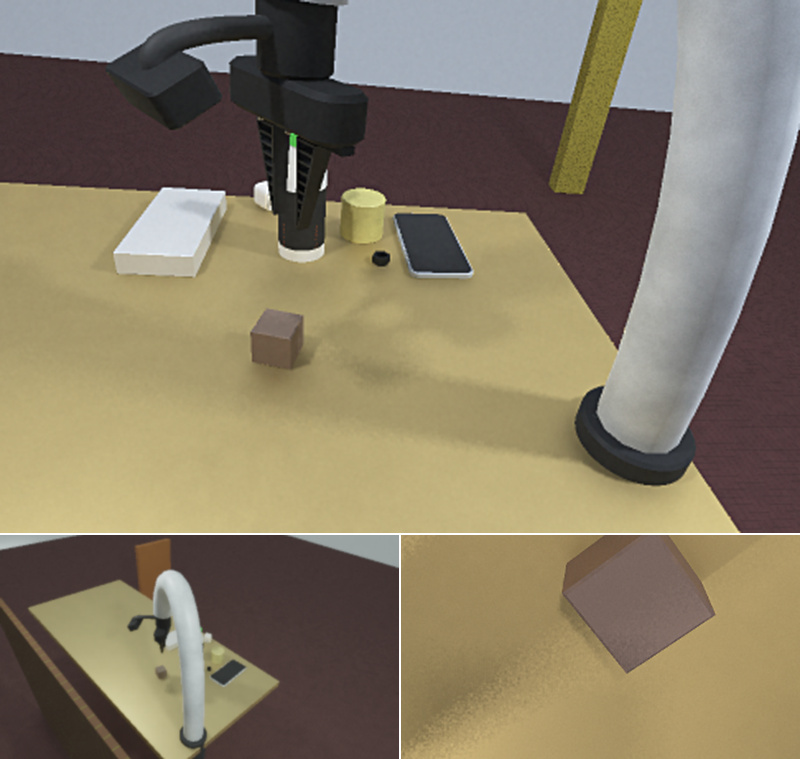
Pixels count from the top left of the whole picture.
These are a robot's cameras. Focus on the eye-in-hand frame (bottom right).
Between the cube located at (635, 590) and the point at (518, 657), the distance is seven centimetres.
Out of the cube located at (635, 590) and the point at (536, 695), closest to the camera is the cube located at (635, 590).
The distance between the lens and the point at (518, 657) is twenty-six centimetres.
